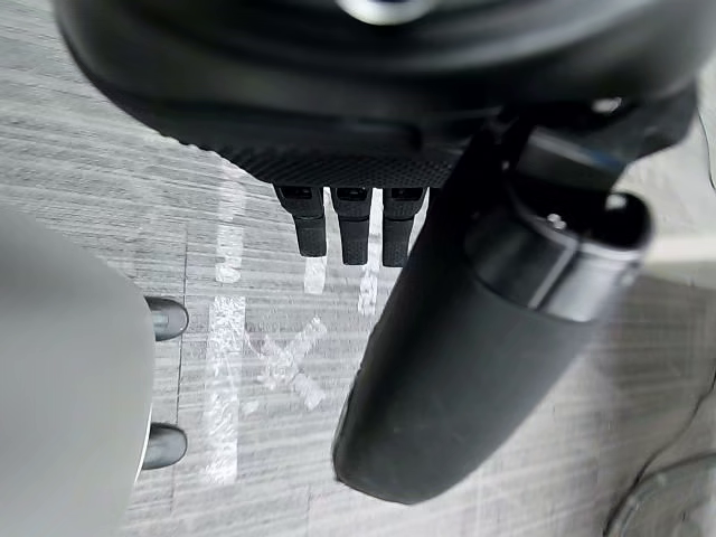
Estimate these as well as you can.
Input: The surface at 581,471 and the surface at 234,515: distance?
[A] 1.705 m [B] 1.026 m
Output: B
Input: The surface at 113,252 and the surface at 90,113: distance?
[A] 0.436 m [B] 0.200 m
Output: B
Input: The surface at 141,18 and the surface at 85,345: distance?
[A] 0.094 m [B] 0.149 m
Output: B
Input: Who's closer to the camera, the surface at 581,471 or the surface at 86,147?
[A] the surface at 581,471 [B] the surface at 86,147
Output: B
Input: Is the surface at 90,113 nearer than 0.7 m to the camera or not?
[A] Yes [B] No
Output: A
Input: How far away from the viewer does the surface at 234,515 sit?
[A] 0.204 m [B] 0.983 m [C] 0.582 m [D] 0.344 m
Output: C
